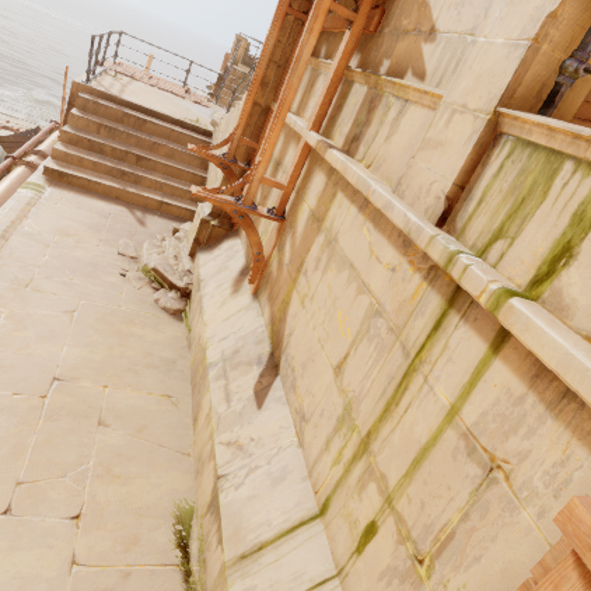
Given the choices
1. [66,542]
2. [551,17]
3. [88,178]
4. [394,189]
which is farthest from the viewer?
[88,178]

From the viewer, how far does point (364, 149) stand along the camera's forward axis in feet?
11.1

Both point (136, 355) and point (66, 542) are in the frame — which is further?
point (136, 355)

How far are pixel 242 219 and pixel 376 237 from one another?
1969 millimetres

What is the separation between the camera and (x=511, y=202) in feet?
6.55

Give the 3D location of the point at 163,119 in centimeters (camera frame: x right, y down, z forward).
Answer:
(-301, -402, 978)

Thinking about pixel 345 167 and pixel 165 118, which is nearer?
pixel 345 167

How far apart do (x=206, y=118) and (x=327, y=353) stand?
10.0 metres

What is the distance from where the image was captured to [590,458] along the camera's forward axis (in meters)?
1.52

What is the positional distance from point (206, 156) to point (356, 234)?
334 cm

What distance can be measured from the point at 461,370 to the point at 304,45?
10.4 ft

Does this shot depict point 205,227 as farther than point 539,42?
Yes

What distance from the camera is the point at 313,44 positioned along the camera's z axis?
150 inches

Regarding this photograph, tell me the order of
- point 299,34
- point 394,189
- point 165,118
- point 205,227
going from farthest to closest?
point 165,118, point 205,227, point 299,34, point 394,189

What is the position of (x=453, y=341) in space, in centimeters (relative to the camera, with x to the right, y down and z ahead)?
(75, 20, 217)

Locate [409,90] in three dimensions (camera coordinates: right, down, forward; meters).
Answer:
(0.78, -1.40, 2.92)

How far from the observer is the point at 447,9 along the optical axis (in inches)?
112

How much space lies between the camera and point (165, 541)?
3489 millimetres

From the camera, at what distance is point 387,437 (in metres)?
2.47

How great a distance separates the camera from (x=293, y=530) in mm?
2927

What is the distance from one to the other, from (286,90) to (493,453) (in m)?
3.42

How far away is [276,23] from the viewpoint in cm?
514

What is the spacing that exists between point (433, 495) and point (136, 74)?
14191 millimetres
